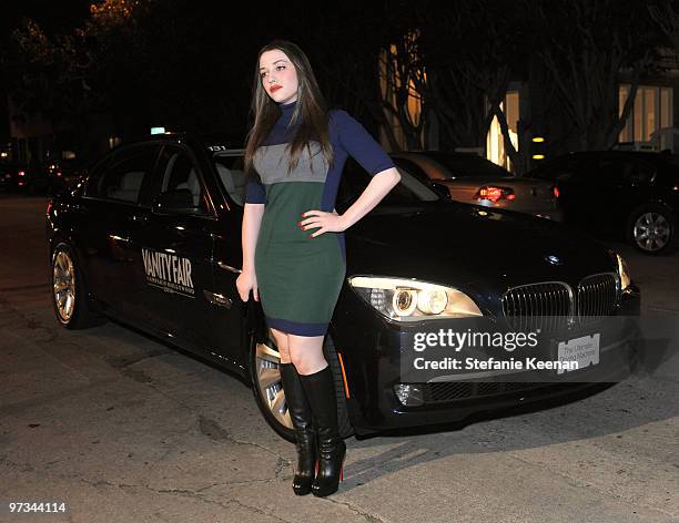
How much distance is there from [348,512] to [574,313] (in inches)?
56.6

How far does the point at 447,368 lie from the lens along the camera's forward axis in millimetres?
3879

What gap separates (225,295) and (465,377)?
1.46m

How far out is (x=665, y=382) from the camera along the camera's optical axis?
530 centimetres

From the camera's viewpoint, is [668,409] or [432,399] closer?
[432,399]

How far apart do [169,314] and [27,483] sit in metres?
1.64

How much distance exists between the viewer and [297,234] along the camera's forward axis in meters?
3.39

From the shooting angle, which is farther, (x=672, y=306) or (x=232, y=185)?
(x=672, y=306)

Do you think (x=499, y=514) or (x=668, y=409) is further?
(x=668, y=409)

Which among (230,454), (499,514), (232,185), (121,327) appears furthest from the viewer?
(121,327)

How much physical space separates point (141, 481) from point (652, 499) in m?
2.16

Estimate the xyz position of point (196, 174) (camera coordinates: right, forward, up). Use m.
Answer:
(-0.83, 5.26, 0.51)

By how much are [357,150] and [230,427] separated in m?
1.93

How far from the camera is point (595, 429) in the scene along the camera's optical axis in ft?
14.8

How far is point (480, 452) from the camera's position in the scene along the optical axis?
4207 mm

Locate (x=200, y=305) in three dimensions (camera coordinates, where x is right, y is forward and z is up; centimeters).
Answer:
(-78, 505, -25)

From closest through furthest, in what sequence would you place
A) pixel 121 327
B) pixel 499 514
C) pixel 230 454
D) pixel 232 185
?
pixel 499 514 < pixel 230 454 < pixel 232 185 < pixel 121 327

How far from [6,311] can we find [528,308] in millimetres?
5594

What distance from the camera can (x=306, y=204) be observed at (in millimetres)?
3385

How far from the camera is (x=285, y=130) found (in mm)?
3432

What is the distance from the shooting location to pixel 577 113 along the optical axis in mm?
17844

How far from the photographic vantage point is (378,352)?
3.88 m

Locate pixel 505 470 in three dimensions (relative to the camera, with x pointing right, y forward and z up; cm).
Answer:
(73, 397, -92)
